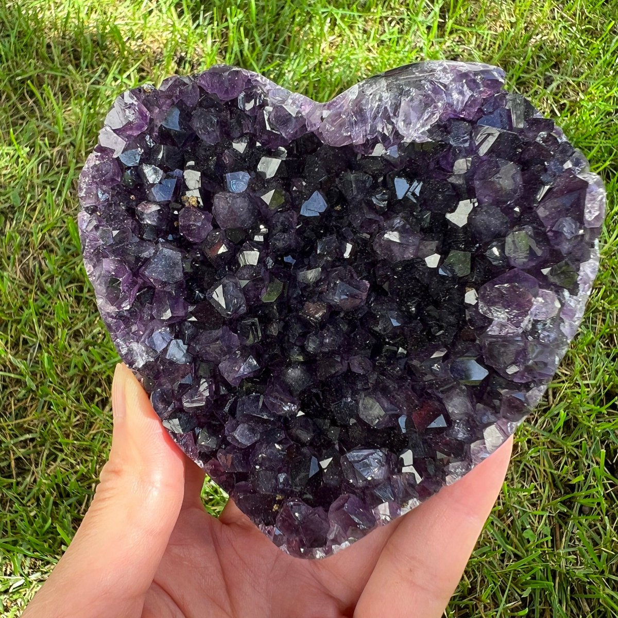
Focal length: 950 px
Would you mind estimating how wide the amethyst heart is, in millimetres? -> 108 millimetres
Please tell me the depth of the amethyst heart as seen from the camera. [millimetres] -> 198 millimetres
